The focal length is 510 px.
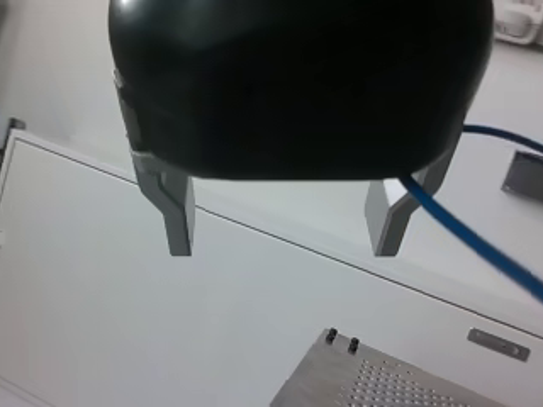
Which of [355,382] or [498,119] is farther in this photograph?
[498,119]

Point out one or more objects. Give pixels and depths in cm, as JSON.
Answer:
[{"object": "white wall panel", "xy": [90, 297], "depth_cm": 132.5}]

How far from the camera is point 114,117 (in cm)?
159.1

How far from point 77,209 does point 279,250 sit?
560mm

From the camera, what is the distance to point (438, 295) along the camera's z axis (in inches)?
42.95

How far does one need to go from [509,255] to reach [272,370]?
645 millimetres

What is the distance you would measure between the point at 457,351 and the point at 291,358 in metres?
0.353

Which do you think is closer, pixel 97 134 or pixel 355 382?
pixel 355 382

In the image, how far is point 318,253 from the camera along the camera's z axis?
1.157m

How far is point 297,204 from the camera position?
1423 millimetres

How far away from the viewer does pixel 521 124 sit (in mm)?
1309

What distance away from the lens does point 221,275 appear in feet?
4.004

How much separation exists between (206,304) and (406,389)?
2.377 ft

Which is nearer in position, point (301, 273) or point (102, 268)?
point (301, 273)

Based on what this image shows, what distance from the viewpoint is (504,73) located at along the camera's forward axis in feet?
4.328

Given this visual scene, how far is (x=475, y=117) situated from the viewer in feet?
4.389

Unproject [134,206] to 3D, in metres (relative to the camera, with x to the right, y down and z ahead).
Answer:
(-0.345, 0.006, 1.288)

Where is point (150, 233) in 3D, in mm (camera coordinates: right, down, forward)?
(-304, 74, 1276)
